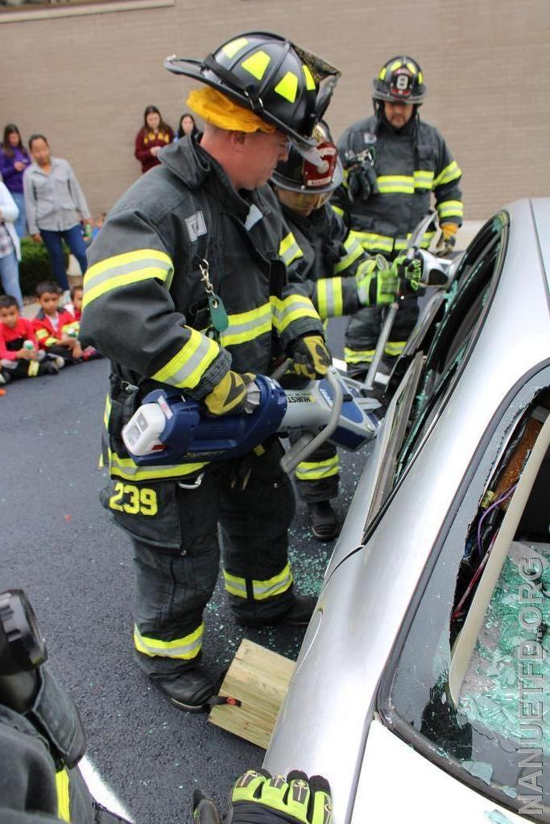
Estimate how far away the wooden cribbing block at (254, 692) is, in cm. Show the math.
Endpoints: (271, 650), (236, 737)
Physical span: about 29.9 cm
Span in pixels = sqrt((271 - 236)^2 + (737 - 650)^2) = 94 px
Focal length: about 680 px
Distance from the camera = focal length * physical span / span in pixels = 680 * 29.9 / 94 = 216.3 cm
